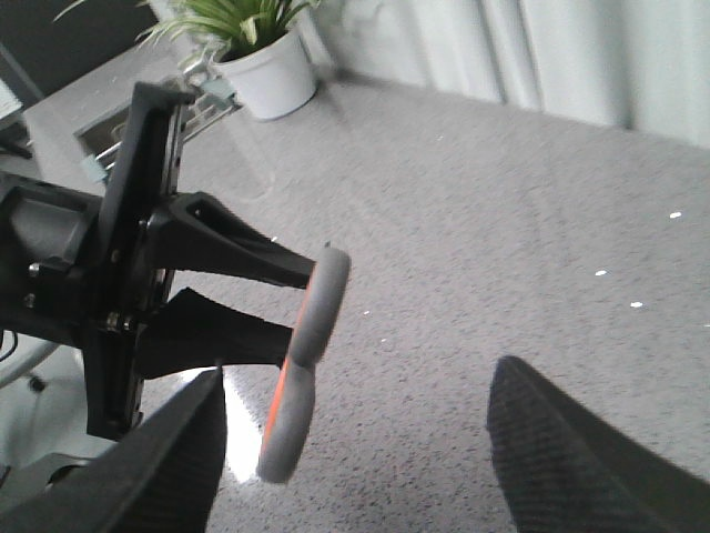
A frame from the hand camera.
How far is point (444, 270) from me, looking through this camera? Answer in meters. Answer in JSON. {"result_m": 0.559}
Is it the case that point (365, 188) lies farther from the camera than point (643, 396)? Answer in JSON. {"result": true}
What's the distance to point (470, 41) from the camera position? Answer in meters. Answer in JSON. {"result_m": 0.736}
